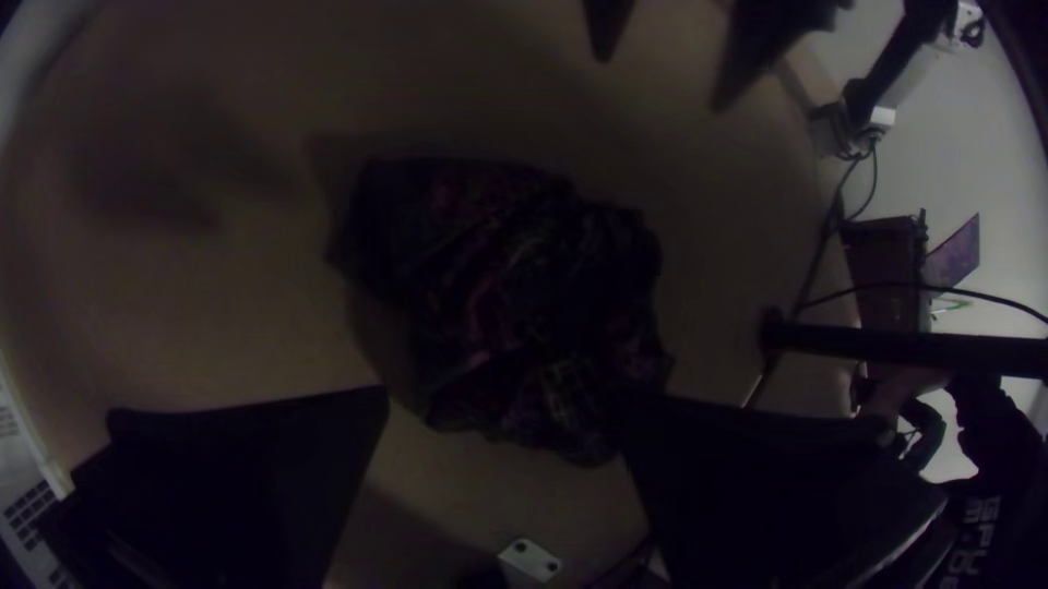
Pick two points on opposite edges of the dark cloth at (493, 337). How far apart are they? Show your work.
Actual size: about 14.0 cm
Edge pixels: (471, 428), (534, 169)
Apparent size = sqrt((534 - 471)^2 + (428 - 169)^2) = 267 px
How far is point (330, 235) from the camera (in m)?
0.20
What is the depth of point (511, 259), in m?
0.17
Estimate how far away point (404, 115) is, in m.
0.21
